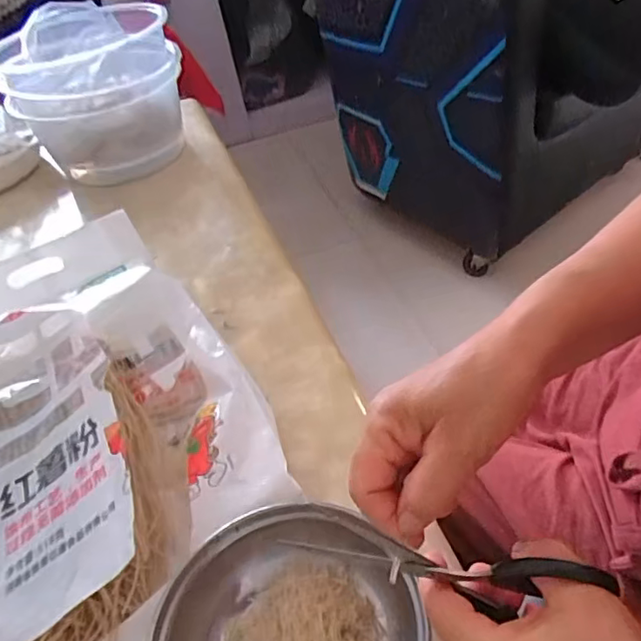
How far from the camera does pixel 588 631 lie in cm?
20.5

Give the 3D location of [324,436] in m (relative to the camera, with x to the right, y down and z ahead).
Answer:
(0.004, 0.097, 0.453)

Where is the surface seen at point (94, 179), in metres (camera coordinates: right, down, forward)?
(-0.316, -0.194, 0.844)

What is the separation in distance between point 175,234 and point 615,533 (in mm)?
572

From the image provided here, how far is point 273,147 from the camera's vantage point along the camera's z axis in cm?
209.2

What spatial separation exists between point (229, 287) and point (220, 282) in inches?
0.55

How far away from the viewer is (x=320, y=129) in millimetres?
2114

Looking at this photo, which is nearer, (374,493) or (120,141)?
(374,493)

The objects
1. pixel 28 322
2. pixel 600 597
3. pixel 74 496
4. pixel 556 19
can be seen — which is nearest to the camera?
pixel 600 597

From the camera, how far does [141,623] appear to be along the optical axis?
0.336m

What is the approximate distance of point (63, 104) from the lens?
71.9 cm

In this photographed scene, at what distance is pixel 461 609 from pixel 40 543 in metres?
0.263

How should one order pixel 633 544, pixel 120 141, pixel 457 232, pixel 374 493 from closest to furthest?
1. pixel 374 493
2. pixel 633 544
3. pixel 120 141
4. pixel 457 232

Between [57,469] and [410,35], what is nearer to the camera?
[57,469]

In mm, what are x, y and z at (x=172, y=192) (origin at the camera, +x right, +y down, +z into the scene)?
(-195, -166, 784)

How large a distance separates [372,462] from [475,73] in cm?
94.0

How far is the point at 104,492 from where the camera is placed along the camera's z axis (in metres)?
0.352

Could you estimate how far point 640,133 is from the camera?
55.66 inches

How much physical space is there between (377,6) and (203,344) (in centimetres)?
93.1

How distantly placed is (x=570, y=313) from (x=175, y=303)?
0.356 meters

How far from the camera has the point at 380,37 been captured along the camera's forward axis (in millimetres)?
1196

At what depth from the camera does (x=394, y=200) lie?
4.712 ft

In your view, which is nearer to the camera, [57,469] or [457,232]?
[57,469]
